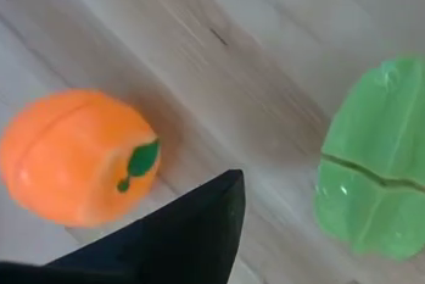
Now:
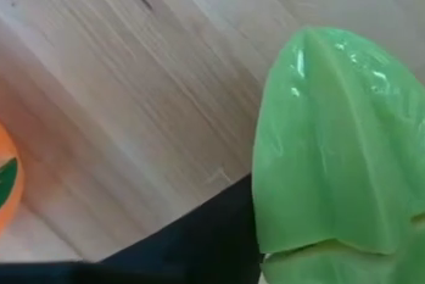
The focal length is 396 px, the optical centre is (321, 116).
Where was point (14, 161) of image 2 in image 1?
[157, 140]
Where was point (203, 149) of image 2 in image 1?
[264, 129]
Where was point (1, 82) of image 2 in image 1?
[141, 99]
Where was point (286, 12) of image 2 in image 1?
[308, 36]
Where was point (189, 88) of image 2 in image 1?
[252, 91]
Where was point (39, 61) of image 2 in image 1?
[162, 84]
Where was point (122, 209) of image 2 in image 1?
[215, 174]
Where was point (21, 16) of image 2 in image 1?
[152, 58]
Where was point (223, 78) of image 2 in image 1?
[272, 82]
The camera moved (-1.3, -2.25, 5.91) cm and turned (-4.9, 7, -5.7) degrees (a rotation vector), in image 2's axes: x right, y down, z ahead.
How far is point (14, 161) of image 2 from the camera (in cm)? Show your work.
Match in image 1: (157, 140)
Lens distortion: too large to triangulate
Depth ≈ 9.5 cm
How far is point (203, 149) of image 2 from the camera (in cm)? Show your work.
Match in image 1: (264, 129)
Lens distortion: small
Corrected for the turn = (264, 129) rotated by (4.9, -7, 5.7) degrees = (214, 87)
Parallax in y = 87 − 149 = -62 px
Pixels from centre = 87 − 116 = -29 px
Depth = (focal length × move down − pixels from centre × move ahead) / parallax = (396 × (-2.25) − (-29) × 5.91) / (-62) = (-891 − (-171.39)) / (-62) = -719.61 / (-62) = 11.6 cm
